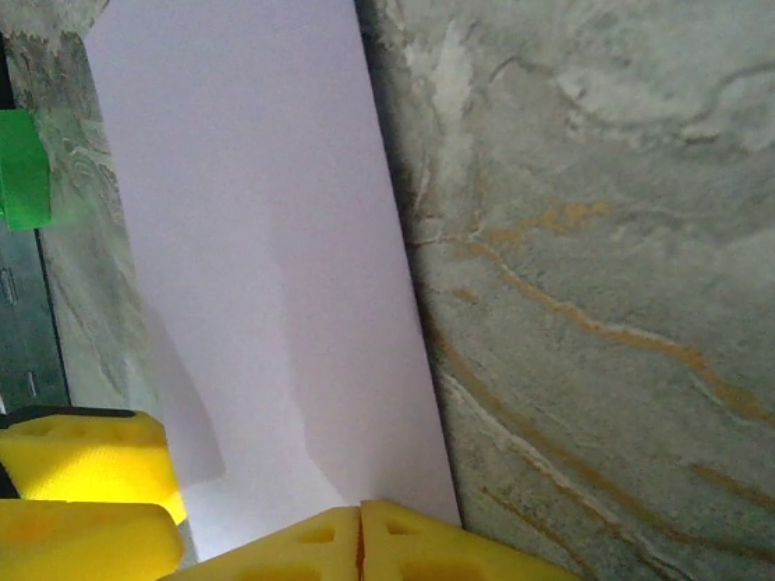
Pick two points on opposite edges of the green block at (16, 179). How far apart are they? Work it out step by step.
Physical size ≈ 5.5 cm
Opposite edges: (0, 110), (28, 228)
Size in the image = √((28 − 0)² + (228 − 110)²) = 121 px
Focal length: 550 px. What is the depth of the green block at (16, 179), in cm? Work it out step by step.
Depth = focal length × physical size / size in the image = 550 × 5.5 / 121 = 25.0 cm
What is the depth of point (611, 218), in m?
0.051
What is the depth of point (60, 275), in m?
0.292
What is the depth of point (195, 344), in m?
0.147
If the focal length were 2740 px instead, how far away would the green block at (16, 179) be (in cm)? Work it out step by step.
Depth = focal length × physical size / size in the image = 2740 × 5.5 / 121 = 124.5 cm
